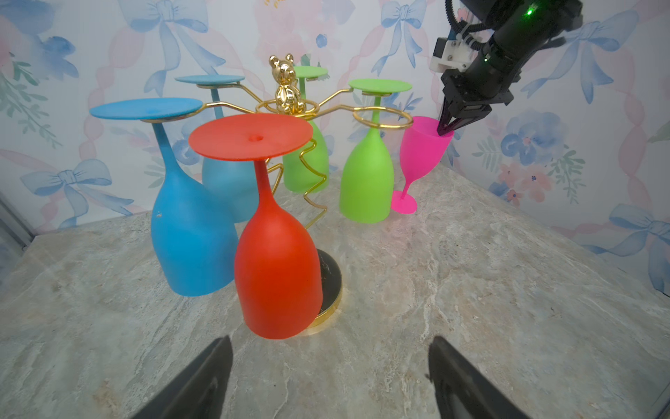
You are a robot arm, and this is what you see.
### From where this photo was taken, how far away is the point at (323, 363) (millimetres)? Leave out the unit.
337

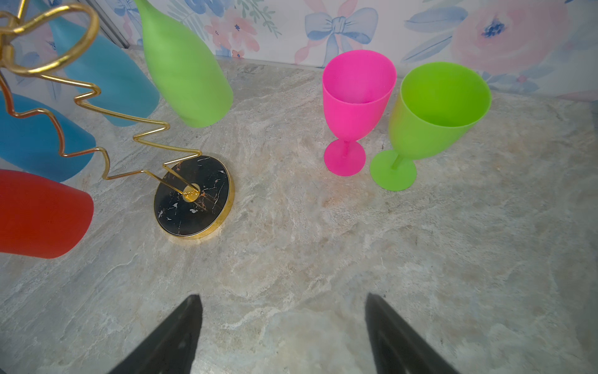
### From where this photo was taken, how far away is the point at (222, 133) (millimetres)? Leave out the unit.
461

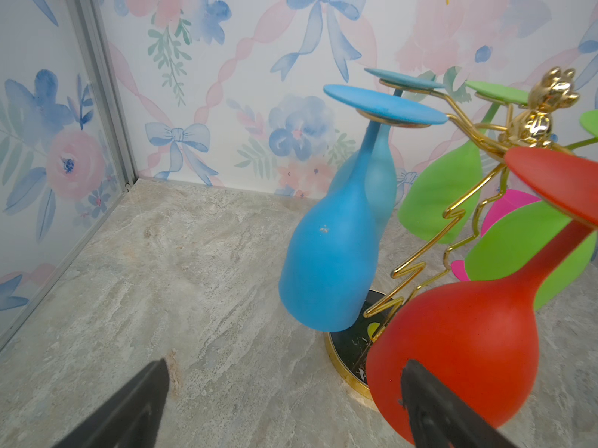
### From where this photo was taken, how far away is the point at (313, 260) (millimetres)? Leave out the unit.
194

